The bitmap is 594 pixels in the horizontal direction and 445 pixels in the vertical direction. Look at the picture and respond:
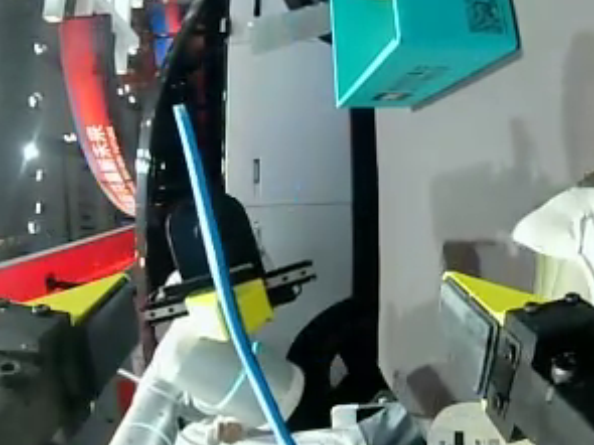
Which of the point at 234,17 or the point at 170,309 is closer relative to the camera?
the point at 170,309

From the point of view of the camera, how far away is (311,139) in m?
2.701

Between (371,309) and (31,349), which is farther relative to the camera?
(371,309)

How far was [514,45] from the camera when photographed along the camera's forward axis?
37.6 cm

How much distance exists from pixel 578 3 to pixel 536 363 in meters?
0.346

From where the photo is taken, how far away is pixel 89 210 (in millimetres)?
6127

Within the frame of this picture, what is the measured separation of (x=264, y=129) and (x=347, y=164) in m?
0.578

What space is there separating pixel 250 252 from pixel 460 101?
0.378 meters

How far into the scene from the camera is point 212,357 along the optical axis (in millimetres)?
456

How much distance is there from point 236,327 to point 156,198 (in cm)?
267.3

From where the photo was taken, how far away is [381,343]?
1.042m

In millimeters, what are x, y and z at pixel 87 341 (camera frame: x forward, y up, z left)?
(85, -29, 46)

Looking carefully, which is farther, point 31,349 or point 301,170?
point 301,170

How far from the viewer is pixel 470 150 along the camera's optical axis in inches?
20.97

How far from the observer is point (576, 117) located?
1.012 feet

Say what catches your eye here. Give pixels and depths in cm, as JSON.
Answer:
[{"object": "insole", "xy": [466, 439], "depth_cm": 25.3}]

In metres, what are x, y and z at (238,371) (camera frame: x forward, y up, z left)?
(0.464, -0.172, 0.064)

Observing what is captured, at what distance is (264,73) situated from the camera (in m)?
2.622
